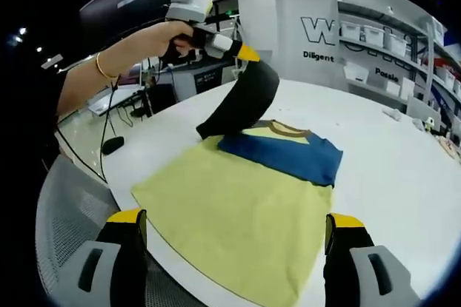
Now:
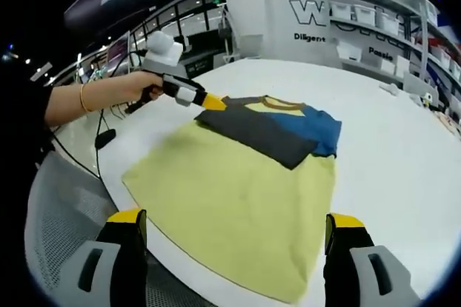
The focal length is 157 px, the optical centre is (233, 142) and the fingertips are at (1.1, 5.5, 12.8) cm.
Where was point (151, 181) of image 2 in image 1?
[161, 196]
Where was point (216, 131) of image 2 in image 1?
[225, 151]
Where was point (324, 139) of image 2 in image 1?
[325, 168]
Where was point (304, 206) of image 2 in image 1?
[302, 228]
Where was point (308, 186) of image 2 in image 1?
[306, 211]
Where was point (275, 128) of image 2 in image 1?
[280, 153]
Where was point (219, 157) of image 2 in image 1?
[227, 175]
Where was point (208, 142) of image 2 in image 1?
[218, 161]
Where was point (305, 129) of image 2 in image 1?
[308, 156]
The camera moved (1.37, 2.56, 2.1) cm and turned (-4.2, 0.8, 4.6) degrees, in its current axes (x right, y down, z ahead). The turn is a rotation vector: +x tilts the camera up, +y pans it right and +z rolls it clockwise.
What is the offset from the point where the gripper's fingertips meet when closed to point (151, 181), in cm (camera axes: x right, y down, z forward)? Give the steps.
In image 1: (161, 196)
Lens distortion: too large to triangulate
Estimated depth ≈ 26.0 cm
Right of the camera ≈ -15.4 cm
Down from the camera ≈ 7.5 cm
Offset = (right, down, depth) - fingertips = (-15.4, 7.5, 26.0) - (1.1, 5.5, 12.8) = (-16.5, 2.0, 13.2) cm
Would closing now pinch that exact spot? no
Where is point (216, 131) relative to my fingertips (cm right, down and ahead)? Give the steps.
In image 1: (225, 151)
Lens distortion: small
Without the rotation = (225, 151) rotated by (4.2, -0.8, -4.6) degrees = (223, 140)
Shift in y = 140 - 131 = 9 px, too small to triangulate
Estimated depth ≈ 35.9 cm
Right of the camera = (x - centre x) × depth / focal length = (216 - 233) × 35.9 / 157 = -3.9 cm
Down from the camera = (y - centre y) × depth / focal length = (131 - 142) × 35.9 / 157 = -2.5 cm
Offset = (right, down, depth) - fingertips = (-3.9, -2.5, 35.9) - (1.1, 5.5, 12.8) = (-5.0, -8.0, 23.1) cm
Would closing now pinch that exact spot? no
